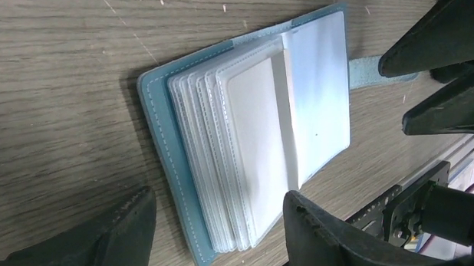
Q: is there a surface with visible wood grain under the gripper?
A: Yes, there's a greyish-brown wood-grain surface below it.
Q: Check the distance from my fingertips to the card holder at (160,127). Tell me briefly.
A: 4 cm from the fingertips.
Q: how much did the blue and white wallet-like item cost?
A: Can't tell from a photo.
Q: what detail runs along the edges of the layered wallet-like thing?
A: It has lines of stitching along its edges.
